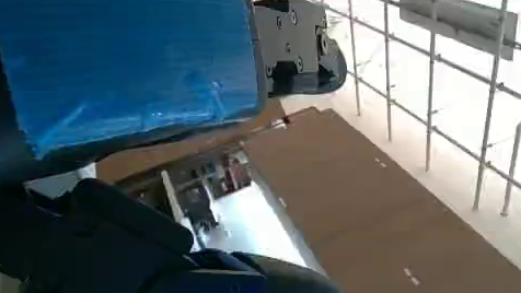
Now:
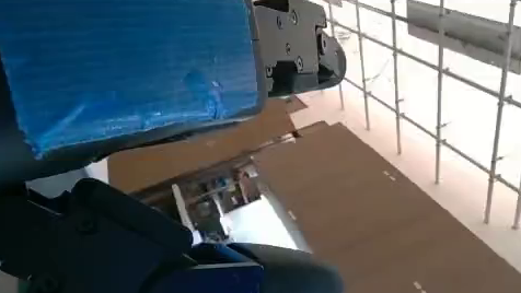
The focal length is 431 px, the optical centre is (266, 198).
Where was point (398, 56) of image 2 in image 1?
[390, 41]
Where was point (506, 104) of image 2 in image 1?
[497, 91]
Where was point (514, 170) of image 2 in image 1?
[504, 157]
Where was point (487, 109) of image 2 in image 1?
[478, 96]
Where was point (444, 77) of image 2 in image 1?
[436, 63]
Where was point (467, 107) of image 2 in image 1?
[459, 94]
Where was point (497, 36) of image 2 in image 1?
[490, 22]
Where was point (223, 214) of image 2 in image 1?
[213, 201]
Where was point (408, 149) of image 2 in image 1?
[399, 135]
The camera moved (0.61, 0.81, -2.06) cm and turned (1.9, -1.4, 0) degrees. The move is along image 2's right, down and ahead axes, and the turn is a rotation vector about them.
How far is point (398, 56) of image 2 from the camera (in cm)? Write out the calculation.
Match in image 1: (390, 41)
Lens distortion: small
Without the rotation = (390, 41) rotated by (-1.9, 1.4, 0) degrees = (400, 56)
Disparity in x = 400 - 398 = 2 px, too small to triangulate
Estimated depth: about 369.9 cm
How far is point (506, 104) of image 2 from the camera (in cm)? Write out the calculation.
Match in image 1: (497, 91)
Lens distortion: small
Without the rotation = (497, 91) rotated by (-1.9, 1.4, 0) degrees = (509, 105)
Disparity in x = 509 - 506 = 3 px, too small to triangulate
Estimated depth: about 286.4 cm
